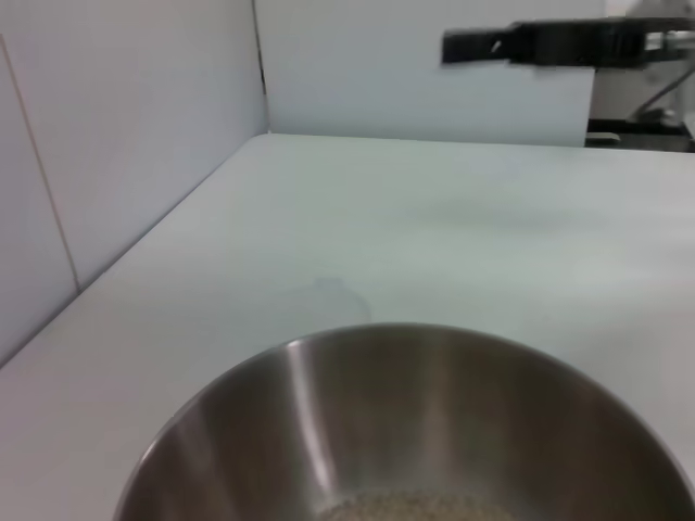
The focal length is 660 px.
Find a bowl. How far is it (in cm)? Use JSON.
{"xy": [333, 417], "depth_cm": 34.7}
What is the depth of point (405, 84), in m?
0.78
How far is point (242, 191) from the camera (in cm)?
69.9
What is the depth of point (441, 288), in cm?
52.5
